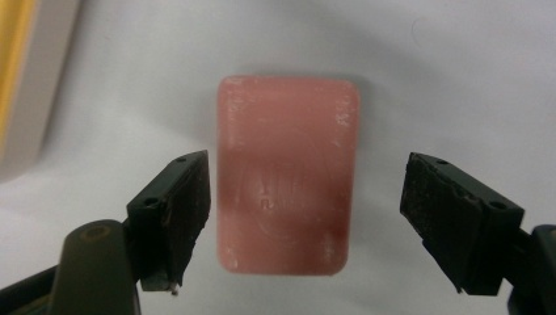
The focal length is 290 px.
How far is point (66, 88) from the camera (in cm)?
12.5
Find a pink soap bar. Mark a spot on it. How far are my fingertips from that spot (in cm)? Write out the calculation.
Where the fingertips would meet: pixel (300, 173), depth: about 11.2 cm
Pink soap bar: pixel (289, 117), depth: about 10.1 cm
Ahead = object depth - fingertip depth = 10.1 - 11.2 = -1.1 cm
Right of the fingertips: about -0.5 cm
Down from the fingertips: about -2.1 cm
Straight-line distance = sqrt(ahead^2 + right^2 + down^2) = sqrt((-1.1)^2 + (-0.5)^2 + (-2.1)^2) = 2.4 cm
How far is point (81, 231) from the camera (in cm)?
6.3
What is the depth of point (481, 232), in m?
0.065
